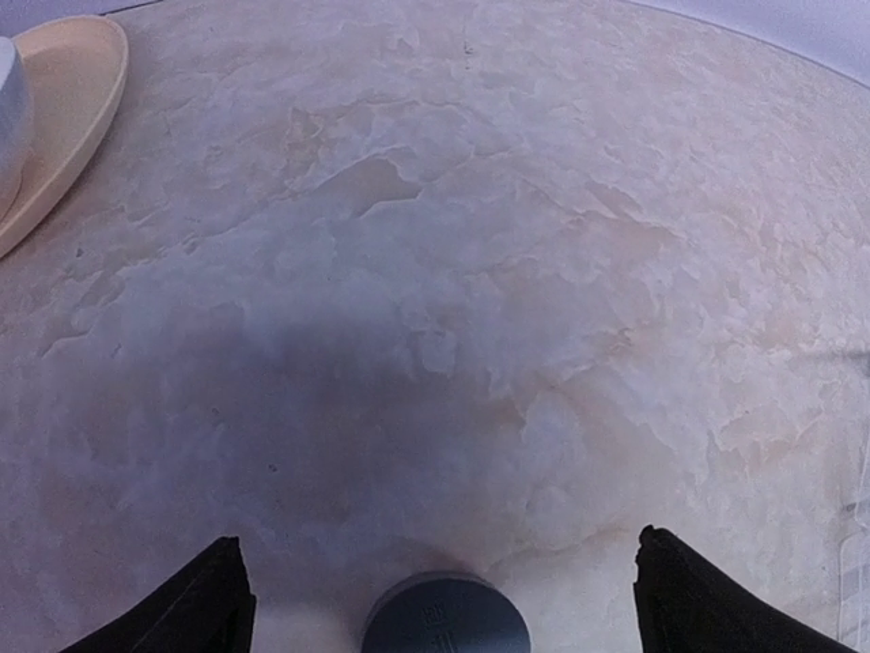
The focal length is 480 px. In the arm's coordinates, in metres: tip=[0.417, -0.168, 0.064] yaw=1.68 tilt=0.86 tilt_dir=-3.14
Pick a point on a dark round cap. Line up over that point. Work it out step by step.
Dark round cap: at (432, 612)
Where the gripper would land: (421, 549)
Gap right in the picture ≈ 0.002 m
Gap up in the picture ≈ -0.018 m
Picture right, in the arm's axes = (cos(yaw), sin(yaw)) = (cos(1.68), sin(1.68)) = (-0.109, 0.994)
Picture up, in the arm's axes = (-sin(yaw), cos(yaw)) = (-0.994, -0.109)
Move = gap right × picture right + gap up × picture up = 0.002 × (-0.109, 0.994) + (-0.018) × (-0.994, -0.109) = (0.018, 0.004) m
Target = tip + move = (0.417, -0.168) + (0.018, 0.004) = (0.435, -0.164) m
Length of the move = √(0.018² + 0.004²) = 0.018 m
Already lined up (within 0.02 m)? 0.018 < 0.02, so yes
